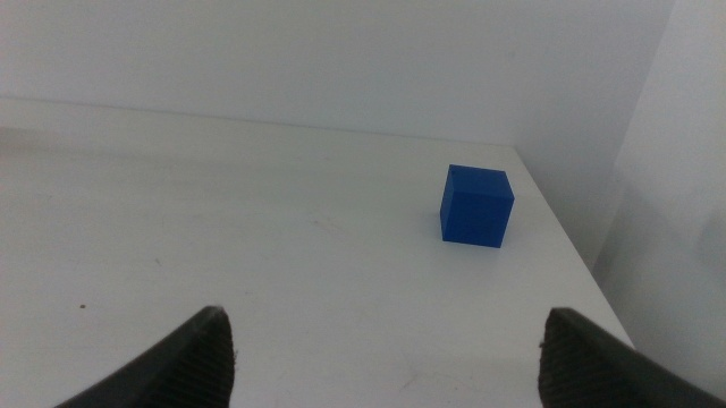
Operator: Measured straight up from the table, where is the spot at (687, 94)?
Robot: roughly 11.4 cm
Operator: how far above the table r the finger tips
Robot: roughly 16.1 cm
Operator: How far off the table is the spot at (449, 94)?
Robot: roughly 5.9 cm
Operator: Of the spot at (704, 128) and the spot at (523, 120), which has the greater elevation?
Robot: the spot at (704, 128)
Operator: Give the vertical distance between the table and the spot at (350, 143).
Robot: roughly 0.0 cm
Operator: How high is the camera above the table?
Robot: roughly 24.6 cm
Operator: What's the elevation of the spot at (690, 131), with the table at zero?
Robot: roughly 8.3 cm
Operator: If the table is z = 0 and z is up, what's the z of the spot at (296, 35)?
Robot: roughly 10.8 cm
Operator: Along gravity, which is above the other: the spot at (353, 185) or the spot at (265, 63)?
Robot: the spot at (265, 63)
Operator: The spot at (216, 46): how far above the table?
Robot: roughly 8.3 cm
